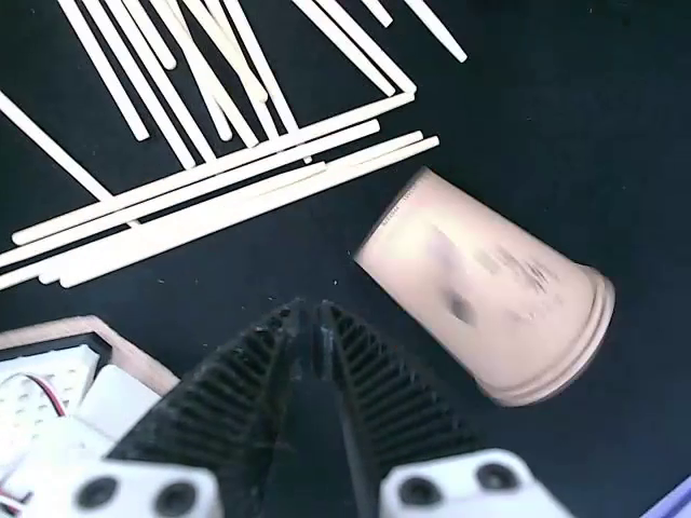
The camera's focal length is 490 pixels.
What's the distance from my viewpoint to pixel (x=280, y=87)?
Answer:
About 8.8 inches.
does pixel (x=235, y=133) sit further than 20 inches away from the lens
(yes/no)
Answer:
no
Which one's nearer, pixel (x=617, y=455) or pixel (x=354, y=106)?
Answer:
It's pixel (x=354, y=106).
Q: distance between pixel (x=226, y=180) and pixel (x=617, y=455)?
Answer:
Roughly 11.9 inches in a straight line.
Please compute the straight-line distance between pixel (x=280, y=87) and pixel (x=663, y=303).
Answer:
9.9 inches or so.
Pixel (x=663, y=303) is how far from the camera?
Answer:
Pixel (x=663, y=303) sits about 11.4 inches away.
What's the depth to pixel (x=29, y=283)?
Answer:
Its depth is about 9.3 inches.
